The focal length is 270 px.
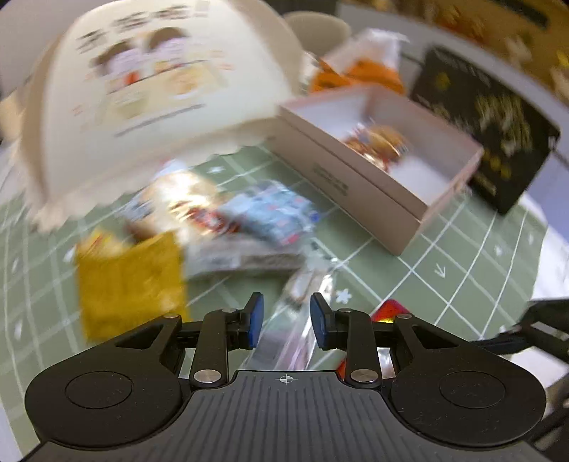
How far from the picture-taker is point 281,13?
125.3 centimetres

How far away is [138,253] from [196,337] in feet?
0.337

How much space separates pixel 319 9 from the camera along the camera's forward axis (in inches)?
41.56

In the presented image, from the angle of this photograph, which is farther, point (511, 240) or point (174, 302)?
point (511, 240)

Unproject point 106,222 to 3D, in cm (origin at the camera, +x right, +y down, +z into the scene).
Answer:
(-19.4, -1.5, 24.2)

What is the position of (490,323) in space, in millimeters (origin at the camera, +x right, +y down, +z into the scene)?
(203, 87, 196)

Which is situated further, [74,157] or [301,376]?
[74,157]

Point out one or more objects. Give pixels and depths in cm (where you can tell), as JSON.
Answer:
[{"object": "large cream snack bag", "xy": [142, 96], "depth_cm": 24.9}, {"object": "pink open box", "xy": [373, 199], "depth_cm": 22.0}, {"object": "black box", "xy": [497, 135], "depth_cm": 24.7}, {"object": "orange bag", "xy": [355, 75], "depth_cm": 34.4}, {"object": "yellow packet", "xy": [128, 281], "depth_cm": 15.7}, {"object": "clear-wrapped snack", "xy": [302, 320]}]

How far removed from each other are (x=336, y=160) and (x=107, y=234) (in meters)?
0.241

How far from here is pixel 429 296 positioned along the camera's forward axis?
0.215 meters

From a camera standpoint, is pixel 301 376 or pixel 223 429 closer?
pixel 223 429

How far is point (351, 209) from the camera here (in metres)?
0.251

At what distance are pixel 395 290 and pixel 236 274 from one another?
13.8 cm

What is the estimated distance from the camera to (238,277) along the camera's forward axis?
8.54 inches

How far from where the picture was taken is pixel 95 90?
0.723ft

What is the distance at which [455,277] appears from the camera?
0.747 ft

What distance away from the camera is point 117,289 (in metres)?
0.155

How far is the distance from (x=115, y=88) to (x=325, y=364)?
0.357m
